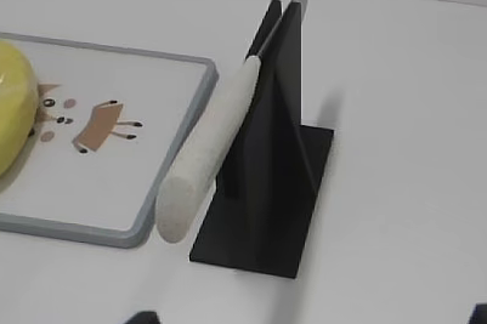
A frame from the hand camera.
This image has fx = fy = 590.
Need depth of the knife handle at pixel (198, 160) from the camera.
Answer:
About 28.4 cm.
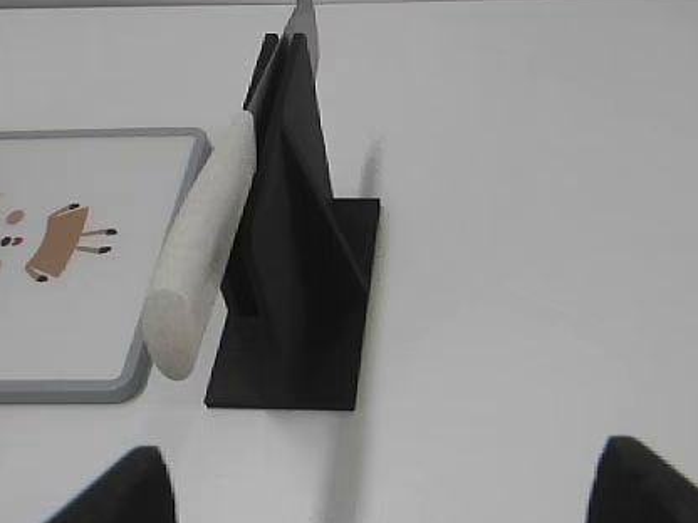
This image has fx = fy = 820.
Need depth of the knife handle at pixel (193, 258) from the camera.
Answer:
About 28.7 cm.
